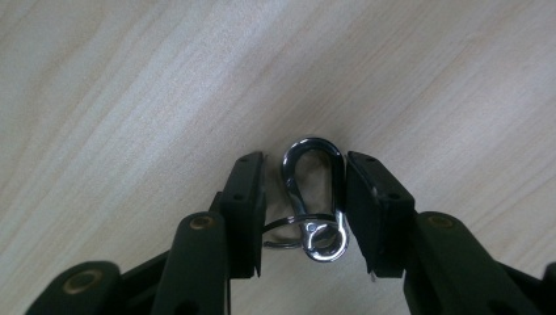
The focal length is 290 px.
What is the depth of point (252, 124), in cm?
10.3
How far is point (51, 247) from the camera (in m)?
0.11
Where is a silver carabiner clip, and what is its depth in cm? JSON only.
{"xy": [323, 226], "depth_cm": 9.5}
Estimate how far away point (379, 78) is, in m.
0.10
